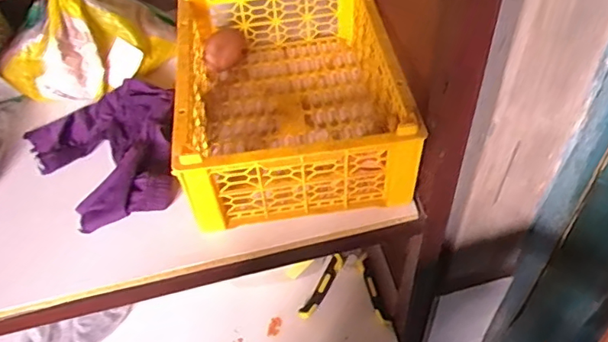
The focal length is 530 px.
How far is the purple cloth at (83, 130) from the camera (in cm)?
60.4
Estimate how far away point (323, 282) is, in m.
0.855
